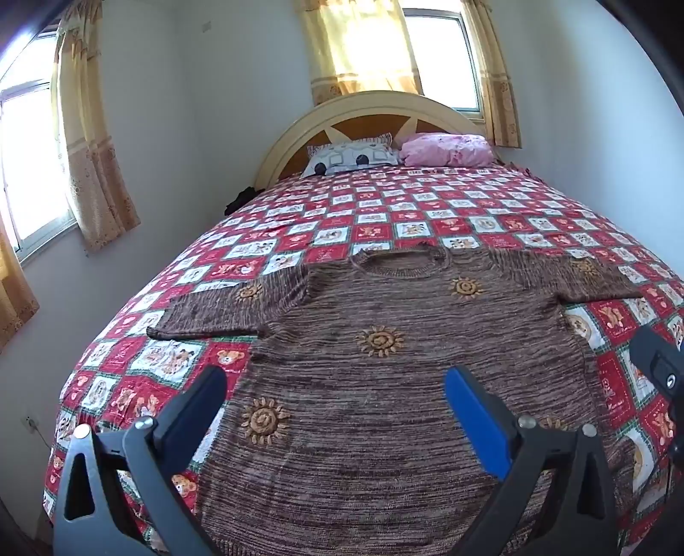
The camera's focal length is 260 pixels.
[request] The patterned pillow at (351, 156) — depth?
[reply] 1.43 m.
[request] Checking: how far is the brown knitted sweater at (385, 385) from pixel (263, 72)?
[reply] 2.16 m.
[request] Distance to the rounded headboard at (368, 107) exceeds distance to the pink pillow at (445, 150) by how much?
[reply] 0.23 m.
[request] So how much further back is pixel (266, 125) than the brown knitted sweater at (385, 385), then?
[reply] 1.39 m.
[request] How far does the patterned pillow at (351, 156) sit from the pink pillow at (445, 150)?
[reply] 0.56 m.
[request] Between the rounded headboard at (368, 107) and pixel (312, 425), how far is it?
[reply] 1.86 m.
